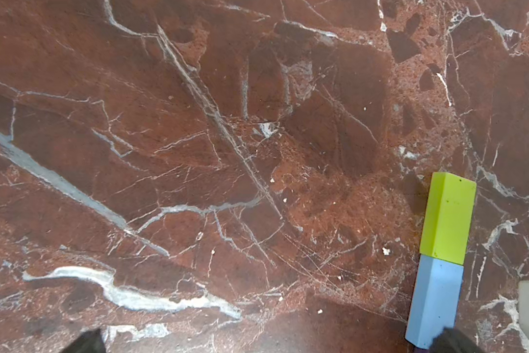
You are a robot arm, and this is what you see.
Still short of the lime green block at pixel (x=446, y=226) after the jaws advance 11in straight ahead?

nope

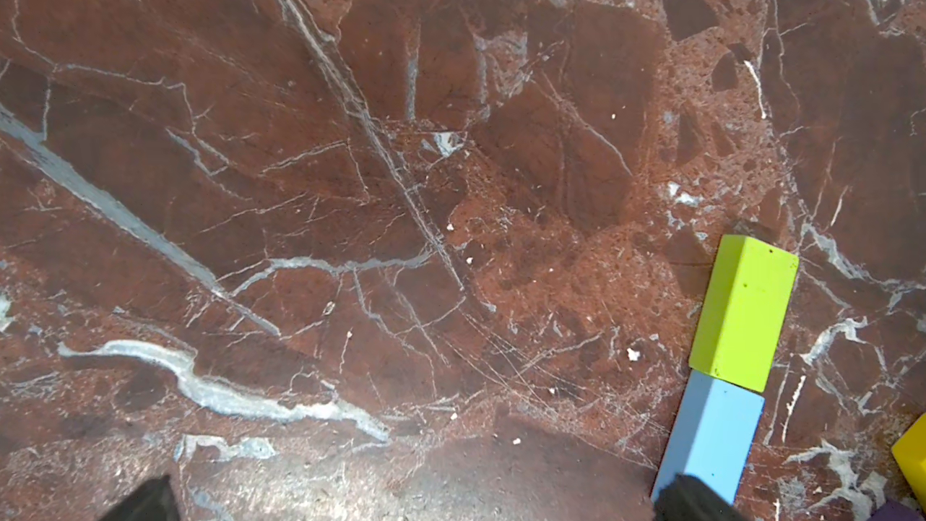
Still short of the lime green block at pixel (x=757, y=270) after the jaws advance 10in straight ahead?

nope

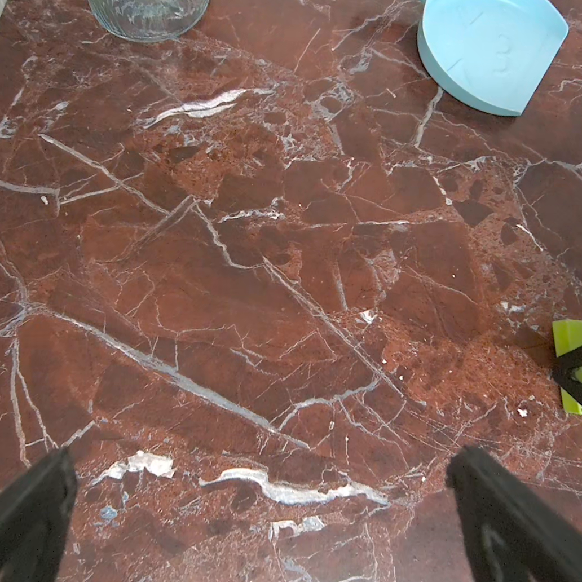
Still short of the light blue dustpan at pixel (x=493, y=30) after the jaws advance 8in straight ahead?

yep

